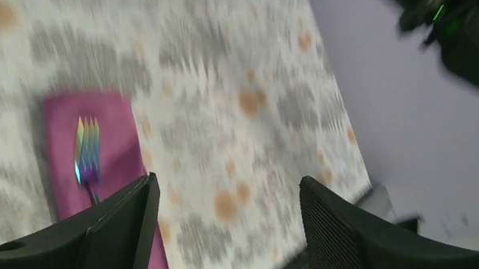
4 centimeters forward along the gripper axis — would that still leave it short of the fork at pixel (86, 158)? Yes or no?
Yes
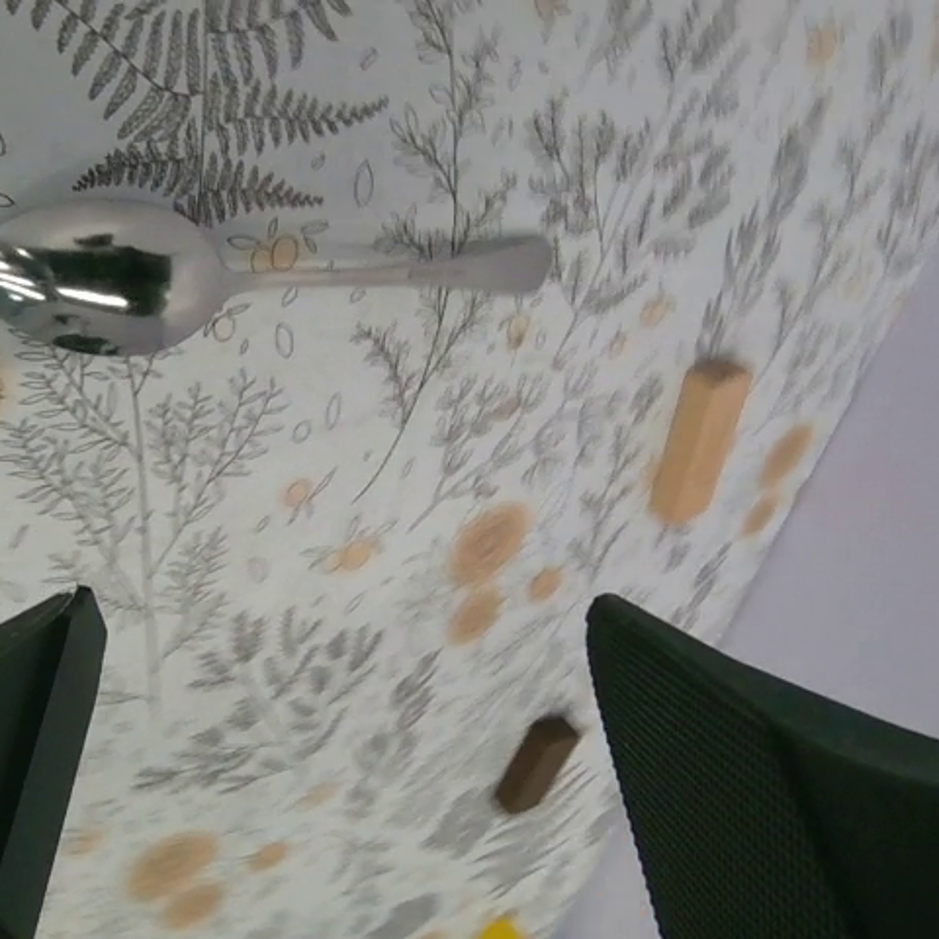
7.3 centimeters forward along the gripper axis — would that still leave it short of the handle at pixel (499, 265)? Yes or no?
Yes
